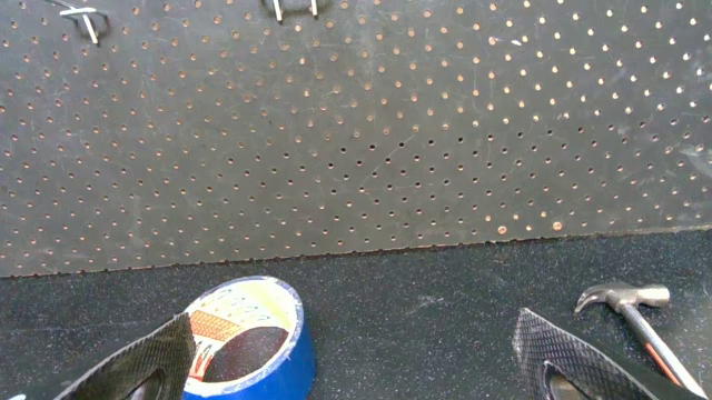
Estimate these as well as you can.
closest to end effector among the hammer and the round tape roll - The round tape roll.
